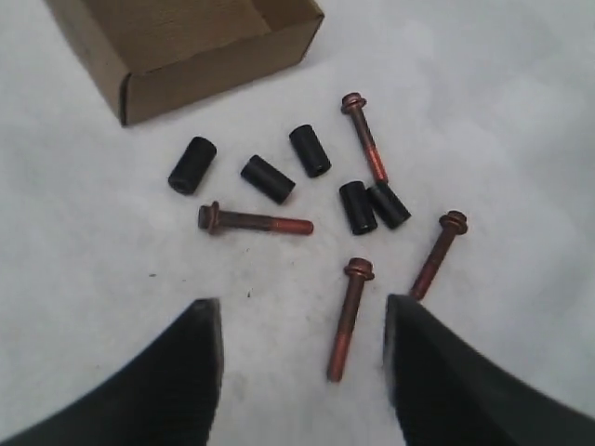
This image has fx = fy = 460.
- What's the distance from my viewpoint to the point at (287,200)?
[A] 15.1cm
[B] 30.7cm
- B
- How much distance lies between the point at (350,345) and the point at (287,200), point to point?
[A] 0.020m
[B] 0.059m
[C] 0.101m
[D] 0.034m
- C
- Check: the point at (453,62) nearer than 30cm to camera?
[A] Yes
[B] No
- B
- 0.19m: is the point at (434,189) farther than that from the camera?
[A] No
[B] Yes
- B
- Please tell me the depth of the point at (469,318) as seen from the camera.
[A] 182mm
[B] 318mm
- B
